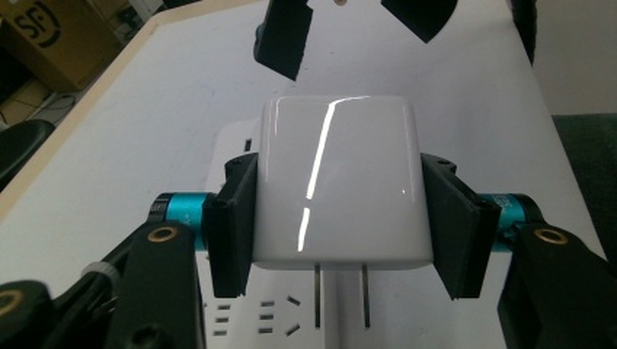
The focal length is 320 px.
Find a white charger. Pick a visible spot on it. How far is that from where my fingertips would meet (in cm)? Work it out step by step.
Where the fingertips would meet: pixel (335, 195), depth: about 11.4 cm
White charger: pixel (341, 214), depth: about 8.0 cm
Forward = object depth - fingertip depth = 8.0 - 11.4 = -3.4 cm
Right of the fingertips: about -0.1 cm
Down from the fingertips: about 0.3 cm
Distance = sqrt(forward^2 + right^2 + down^2) = sqrt((-3.4)^2 + (-0.1)^2 + 0.3^2) = 3.4 cm
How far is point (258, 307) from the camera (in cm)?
16.4
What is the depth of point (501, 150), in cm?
21.1
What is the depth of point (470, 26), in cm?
29.8
